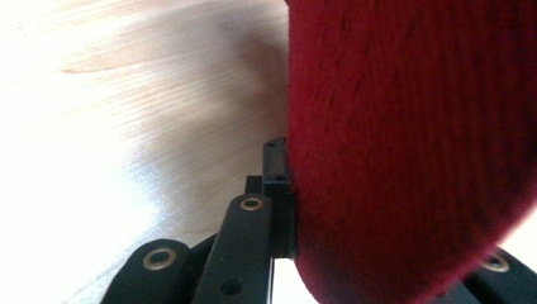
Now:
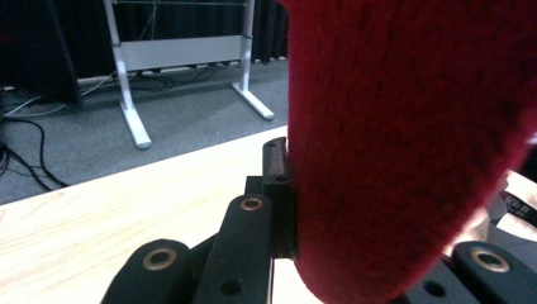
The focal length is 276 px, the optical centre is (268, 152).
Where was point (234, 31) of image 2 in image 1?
out of view
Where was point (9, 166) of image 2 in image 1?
out of view
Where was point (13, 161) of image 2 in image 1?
out of view
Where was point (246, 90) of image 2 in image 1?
out of view
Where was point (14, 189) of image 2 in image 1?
out of view
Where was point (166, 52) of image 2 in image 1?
out of view
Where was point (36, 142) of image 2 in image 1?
out of view
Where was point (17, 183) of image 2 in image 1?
out of view
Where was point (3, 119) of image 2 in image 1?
out of view
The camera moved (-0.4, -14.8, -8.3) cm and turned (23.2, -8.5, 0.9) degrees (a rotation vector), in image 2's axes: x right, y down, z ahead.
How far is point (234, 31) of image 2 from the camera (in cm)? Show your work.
Match in image 1: out of view, so can't triangulate
Depth by eye ≈ 207.9 cm
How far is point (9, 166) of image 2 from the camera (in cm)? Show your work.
Match in image 1: out of view, so can't triangulate
Depth by eye ≈ 117.5 cm
